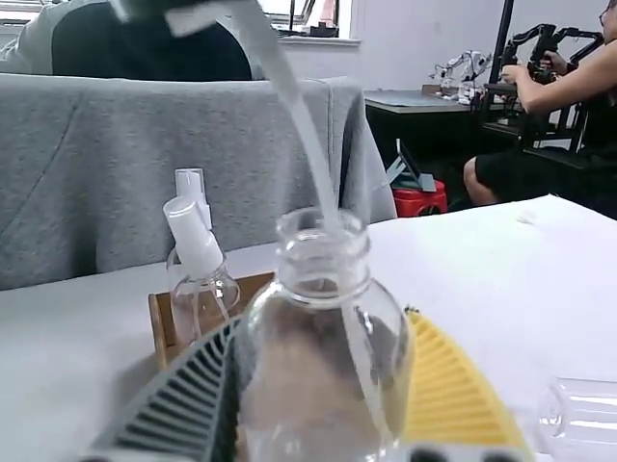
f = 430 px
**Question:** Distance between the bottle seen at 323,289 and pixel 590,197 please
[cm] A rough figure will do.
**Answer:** about 133 cm

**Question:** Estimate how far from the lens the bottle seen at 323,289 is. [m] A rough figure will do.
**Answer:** about 0.09 m

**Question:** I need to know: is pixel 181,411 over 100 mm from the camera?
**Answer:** no

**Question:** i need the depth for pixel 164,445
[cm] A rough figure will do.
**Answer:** about 8 cm

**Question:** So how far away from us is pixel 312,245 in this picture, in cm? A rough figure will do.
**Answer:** about 9 cm

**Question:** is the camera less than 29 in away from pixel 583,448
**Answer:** yes

